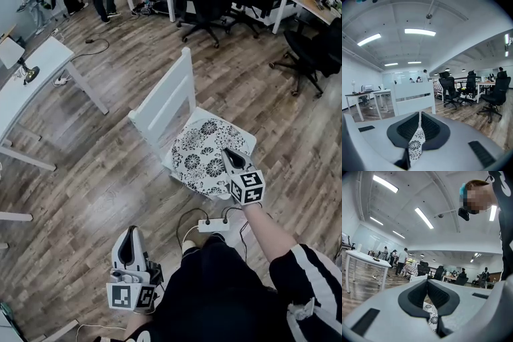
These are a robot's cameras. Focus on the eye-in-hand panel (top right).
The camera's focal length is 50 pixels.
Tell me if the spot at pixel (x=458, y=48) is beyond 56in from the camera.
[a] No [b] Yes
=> b
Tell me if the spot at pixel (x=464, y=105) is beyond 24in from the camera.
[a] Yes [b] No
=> a
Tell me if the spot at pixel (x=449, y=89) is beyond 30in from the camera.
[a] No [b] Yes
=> b
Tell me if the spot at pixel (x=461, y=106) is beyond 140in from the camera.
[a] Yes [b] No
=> b
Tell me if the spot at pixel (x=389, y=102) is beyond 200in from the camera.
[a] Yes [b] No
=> b
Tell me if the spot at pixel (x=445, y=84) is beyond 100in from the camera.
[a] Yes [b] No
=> b
